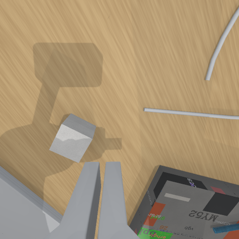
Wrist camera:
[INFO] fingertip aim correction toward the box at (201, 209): 104 millimetres right; 84 millimetres down
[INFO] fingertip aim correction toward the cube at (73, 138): 29 millimetres left; 8 millimetres up
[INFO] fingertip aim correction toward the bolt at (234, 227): 143 millimetres right; 106 millimetres down
